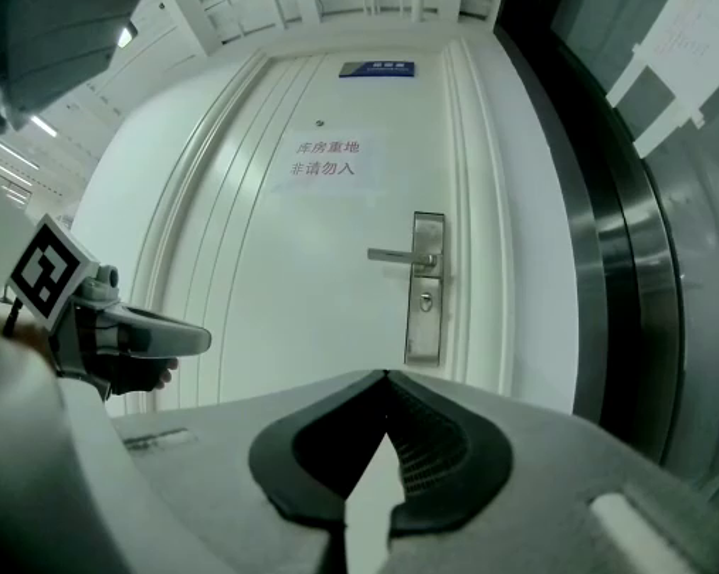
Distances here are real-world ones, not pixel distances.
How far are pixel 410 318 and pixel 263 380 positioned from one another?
1.165 feet

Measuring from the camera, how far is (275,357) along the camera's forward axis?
464mm

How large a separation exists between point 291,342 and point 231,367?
0.579 ft

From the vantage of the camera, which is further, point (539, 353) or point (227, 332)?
point (227, 332)

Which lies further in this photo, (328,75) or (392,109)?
(328,75)

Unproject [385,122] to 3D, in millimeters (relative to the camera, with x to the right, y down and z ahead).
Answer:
(63, -467, 504)

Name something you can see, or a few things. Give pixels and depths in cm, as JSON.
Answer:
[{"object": "lock plate", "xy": [424, 289], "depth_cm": 42.0}]

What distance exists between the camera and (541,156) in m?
0.382

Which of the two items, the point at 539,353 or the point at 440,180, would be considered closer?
the point at 539,353

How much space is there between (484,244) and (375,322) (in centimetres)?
27.1

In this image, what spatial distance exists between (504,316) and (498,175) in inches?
12.17

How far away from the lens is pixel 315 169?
1.688 ft

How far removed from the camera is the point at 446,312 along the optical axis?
1.330 ft

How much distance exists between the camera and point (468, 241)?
0.390 m

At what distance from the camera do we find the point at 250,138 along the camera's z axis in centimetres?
58.2

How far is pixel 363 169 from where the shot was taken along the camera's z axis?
0.491 metres

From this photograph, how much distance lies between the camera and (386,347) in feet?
1.402

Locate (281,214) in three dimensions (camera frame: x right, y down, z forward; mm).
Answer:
(-199, -177, 512)
